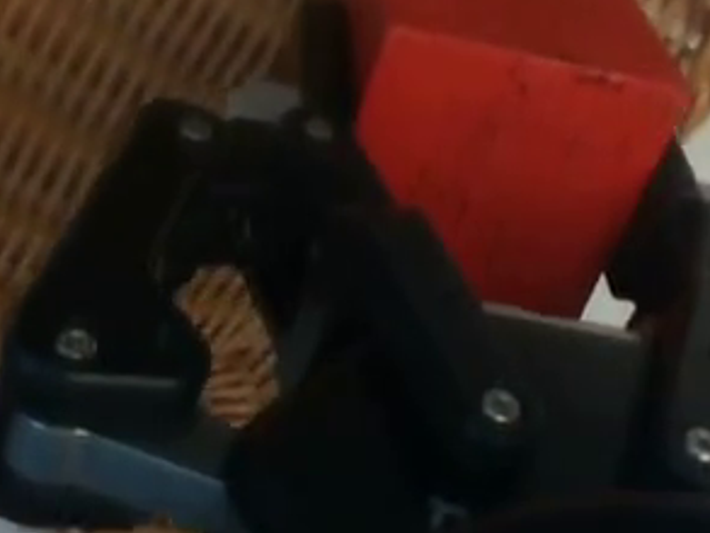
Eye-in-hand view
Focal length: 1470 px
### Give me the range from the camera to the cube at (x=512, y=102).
About 20.8 cm

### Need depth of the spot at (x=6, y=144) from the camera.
About 35.6 cm

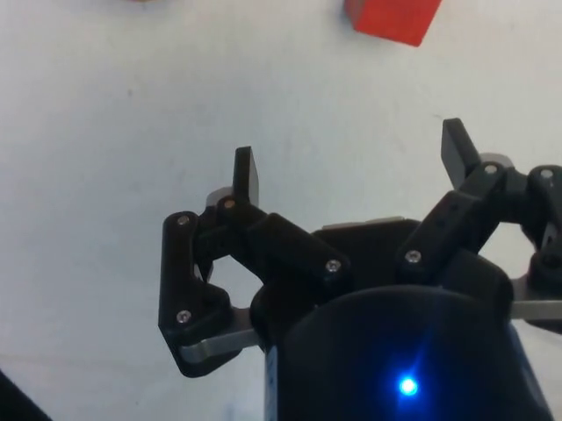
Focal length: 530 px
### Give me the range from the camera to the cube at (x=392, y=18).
About 35.1 cm

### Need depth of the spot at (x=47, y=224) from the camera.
About 50.7 cm

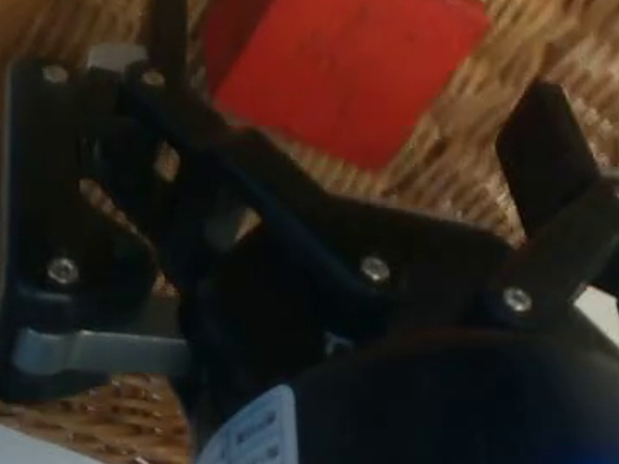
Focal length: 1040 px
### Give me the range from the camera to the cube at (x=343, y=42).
About 23.9 cm

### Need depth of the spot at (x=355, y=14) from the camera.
About 23.4 cm

